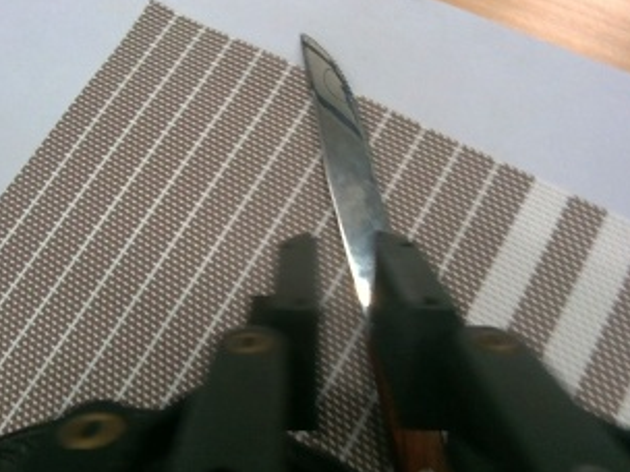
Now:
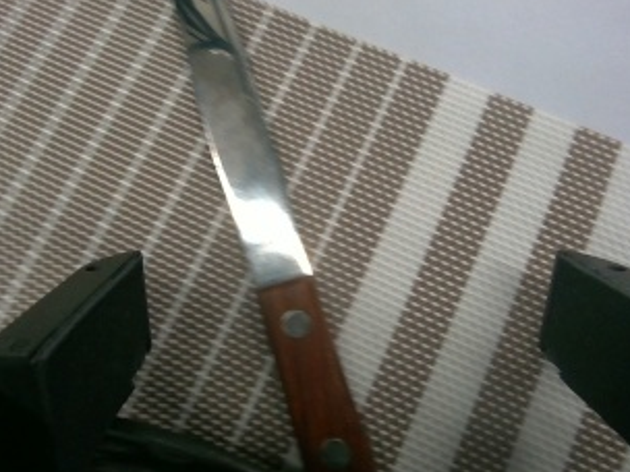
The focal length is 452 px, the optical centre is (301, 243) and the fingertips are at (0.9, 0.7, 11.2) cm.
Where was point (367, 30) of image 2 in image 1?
[467, 134]
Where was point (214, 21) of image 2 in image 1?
[348, 113]
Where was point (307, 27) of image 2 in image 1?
[419, 129]
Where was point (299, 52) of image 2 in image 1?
[411, 149]
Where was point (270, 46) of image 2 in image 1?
[387, 142]
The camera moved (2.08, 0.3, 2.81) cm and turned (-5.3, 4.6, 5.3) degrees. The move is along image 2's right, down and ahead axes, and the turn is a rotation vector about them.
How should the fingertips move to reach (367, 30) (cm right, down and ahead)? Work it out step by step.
Same point in image 1: (467, 134)
Lens distortion: small
Corrected for the turn = (467, 134) rotated by (5.3, -4.6, -5.3) degrees = (418, 79)
Shift in x = 418 - 367 = 51 px
Pixels from centre = 418 - 301 = 117 px
Depth = (focal length * move right - pixels from centre * move ahead) / shift = (452 * 2.08 - 117 * 2.81) / 51 = (940.16 - 328.77) / 51 = 611.39 / 51 = 12.0 cm
Right of the camera = (x - centre x) * depth / focal length = (367 - 301) * 12.0 / 452 = 1.8 cm
Down from the camera = (y - centre y) * depth / focal length = (30 - 243) * 12.0 / 452 = -5.7 cm
Offset = (right, down, depth) - fingertips = (1.8, -5.7, 12.0) - (0.9, 0.7, 11.2) = (0.9, -6.4, 0.8) cm
Between the fingers? no
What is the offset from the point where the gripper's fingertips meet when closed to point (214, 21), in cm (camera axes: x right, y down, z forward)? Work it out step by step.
Same point in image 1: (348, 113)
Lens distortion: small
Corrected for the turn = (348, 113) rotated by (5.3, -4.6, -5.3) degrees = (298, 65)
Shift in x = 298 - 214 = 84 px
Pixels from centre = 298 - 301 = -3 px
Depth = (focal length * move right - pixels from centre * move ahead) / shift = (452 * 2.08 - (-3) * 2.81) / 84 = (940.16 - (-8.43)) / 84 = 948.59 / 84 = 11.3 cm
Right of the camera = (x - centre x) * depth / focal length = (214 - 301) * 11.3 / 452 = -2.2 cm
Down from the camera = (y - centre y) * depth / focal length = (21 - 243) * 11.3 / 452 = -5.6 cm
Offset = (right, down, depth) - fingertips = (-2.2, -5.6, 11.3) - (0.9, 0.7, 11.2) = (-3.1, -6.3, 0.1) cm
Between the fingers? no
